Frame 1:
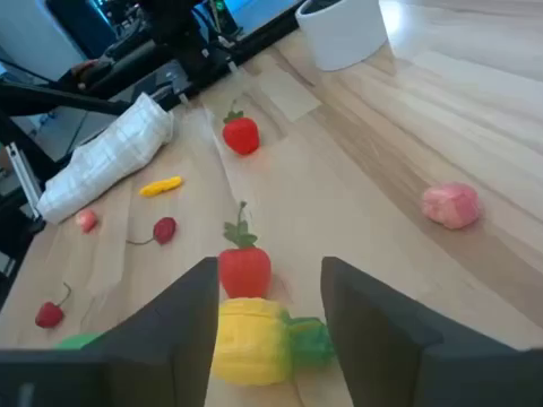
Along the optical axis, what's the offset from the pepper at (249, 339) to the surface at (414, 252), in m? 0.047 m, approximately.
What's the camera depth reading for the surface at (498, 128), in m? Somewhere near 0.286 m.
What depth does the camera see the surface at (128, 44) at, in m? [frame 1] About 1.036 m.
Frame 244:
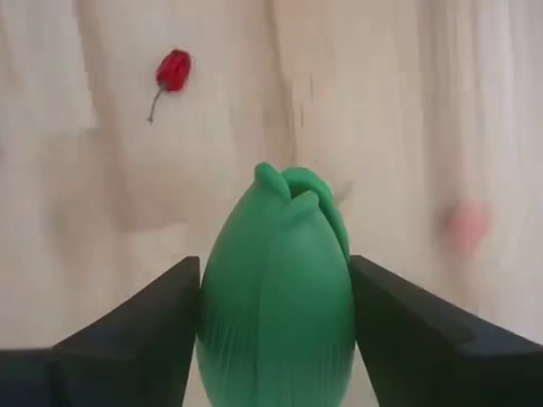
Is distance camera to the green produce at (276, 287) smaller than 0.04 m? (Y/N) N
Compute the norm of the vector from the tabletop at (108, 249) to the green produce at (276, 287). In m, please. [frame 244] I'd say 0.215 m.
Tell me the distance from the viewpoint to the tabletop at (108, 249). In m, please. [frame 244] Depth: 0.262 m.
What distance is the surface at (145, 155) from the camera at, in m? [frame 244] The surface at (145, 155) sits about 0.261 m away.
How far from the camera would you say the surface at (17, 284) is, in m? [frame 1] Close to 0.464 m.
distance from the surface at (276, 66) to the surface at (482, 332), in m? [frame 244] That's roughly 0.247 m.
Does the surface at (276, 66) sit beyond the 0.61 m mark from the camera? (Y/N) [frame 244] N
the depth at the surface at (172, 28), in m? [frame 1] Somewhere near 0.616 m.
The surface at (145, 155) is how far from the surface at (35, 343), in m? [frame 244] Estimated: 0.164 m.
